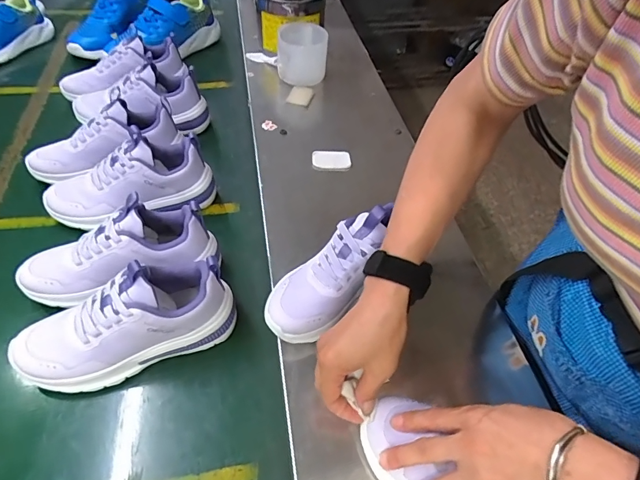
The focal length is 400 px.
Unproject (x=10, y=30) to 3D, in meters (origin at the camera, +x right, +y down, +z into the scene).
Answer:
(-0.596, -0.403, 0.777)

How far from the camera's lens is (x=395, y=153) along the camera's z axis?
0.703 meters

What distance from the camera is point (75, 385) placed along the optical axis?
0.398m

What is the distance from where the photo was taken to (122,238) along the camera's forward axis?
0.422m

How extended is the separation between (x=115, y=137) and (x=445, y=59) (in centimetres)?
185.5

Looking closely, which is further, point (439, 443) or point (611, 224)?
point (439, 443)

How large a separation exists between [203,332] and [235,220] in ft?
0.666

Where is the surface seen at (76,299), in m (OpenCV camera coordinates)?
(-0.274, 0.067, 0.455)

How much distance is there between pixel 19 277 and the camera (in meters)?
0.444

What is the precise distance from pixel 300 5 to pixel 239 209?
0.431 m

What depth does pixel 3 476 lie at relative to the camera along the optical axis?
0.361 metres

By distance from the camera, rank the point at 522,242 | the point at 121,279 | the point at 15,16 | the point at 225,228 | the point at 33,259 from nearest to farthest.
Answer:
the point at 121,279
the point at 33,259
the point at 225,228
the point at 15,16
the point at 522,242

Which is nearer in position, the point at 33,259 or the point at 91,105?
the point at 33,259

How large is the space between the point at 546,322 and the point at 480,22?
6.476 feet

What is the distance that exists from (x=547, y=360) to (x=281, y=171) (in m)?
0.442

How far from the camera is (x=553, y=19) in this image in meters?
0.252

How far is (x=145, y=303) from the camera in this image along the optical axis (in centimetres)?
38.2

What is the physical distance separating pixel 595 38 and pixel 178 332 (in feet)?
1.331

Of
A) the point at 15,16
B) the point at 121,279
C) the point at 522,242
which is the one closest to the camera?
the point at 121,279

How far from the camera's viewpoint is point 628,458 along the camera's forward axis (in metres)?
0.235

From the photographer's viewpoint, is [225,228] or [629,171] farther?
[225,228]

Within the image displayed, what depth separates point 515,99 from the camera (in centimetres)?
30.0

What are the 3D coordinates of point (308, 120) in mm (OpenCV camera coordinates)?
(-20, -213, 721)
